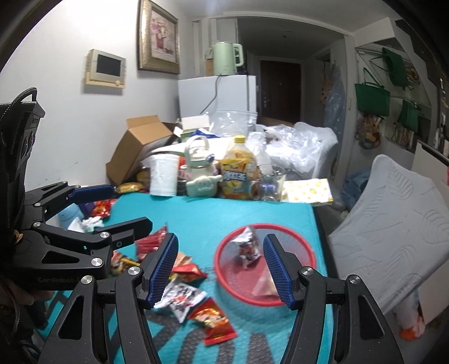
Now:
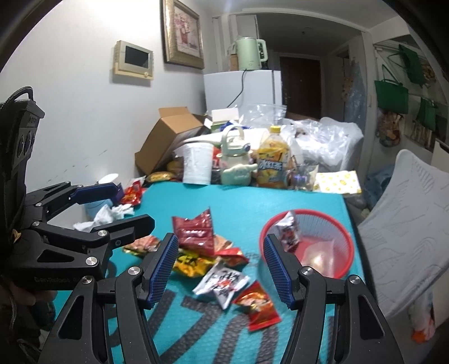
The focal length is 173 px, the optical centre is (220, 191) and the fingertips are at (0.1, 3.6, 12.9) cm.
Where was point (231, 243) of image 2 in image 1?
[190, 258]
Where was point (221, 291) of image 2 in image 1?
[177, 306]
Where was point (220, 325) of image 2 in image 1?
[179, 337]
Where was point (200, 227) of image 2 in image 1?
[157, 243]
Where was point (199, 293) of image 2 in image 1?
[157, 307]
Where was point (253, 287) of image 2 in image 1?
[208, 304]
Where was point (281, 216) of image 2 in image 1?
[239, 231]
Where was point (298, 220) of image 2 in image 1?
[258, 235]
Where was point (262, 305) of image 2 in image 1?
[216, 321]
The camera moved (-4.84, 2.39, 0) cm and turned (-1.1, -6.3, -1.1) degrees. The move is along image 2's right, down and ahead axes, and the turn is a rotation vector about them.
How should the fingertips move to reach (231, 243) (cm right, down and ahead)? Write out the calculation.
In image 1: (190, 258)
Lens distortion: too large to triangulate
Depth ≈ 33.6 cm
Right of the camera ≈ 2.1 cm
Down from the camera ≈ 10.5 cm
From the fingertips = (right, down, depth) − fingertips = (2.1, 10.5, 33.6) − (0.1, 3.6, 12.9) = (2.0, 6.9, 20.7) cm
Between the fingers? no
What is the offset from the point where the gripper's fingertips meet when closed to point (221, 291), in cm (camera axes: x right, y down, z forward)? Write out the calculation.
In image 1: (177, 306)
Lens distortion: too large to triangulate
Depth ≈ 23.5 cm
Right of the camera ≈ 0.1 cm
Down from the camera ≈ 15.5 cm
From the fingertips = (right, down, depth) − fingertips = (0.1, 15.5, 23.5) − (0.1, 3.6, 12.9) = (0.0, 11.9, 10.6) cm
Between the fingers? no
